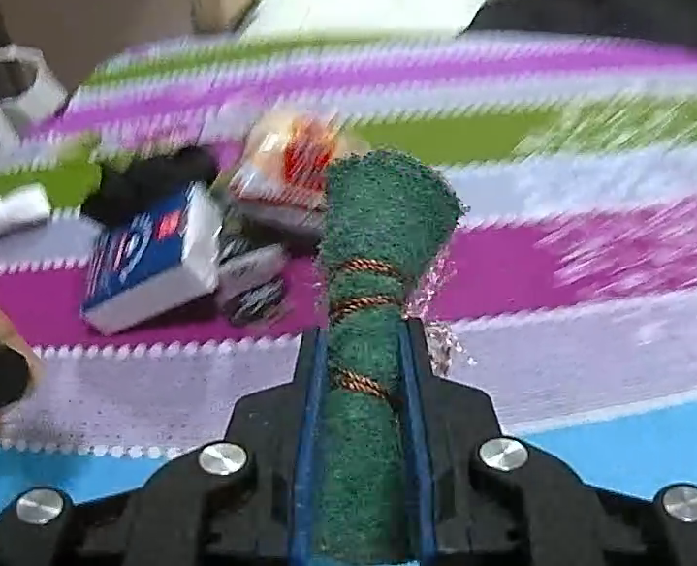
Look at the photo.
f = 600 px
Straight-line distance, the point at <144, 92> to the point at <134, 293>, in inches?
10.7 in.

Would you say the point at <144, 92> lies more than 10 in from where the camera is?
Yep.

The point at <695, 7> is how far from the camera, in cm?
94.8 cm.

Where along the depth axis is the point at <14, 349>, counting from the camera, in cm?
16.9 cm.

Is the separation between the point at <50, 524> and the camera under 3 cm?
Nope.

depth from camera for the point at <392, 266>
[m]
0.130 m.

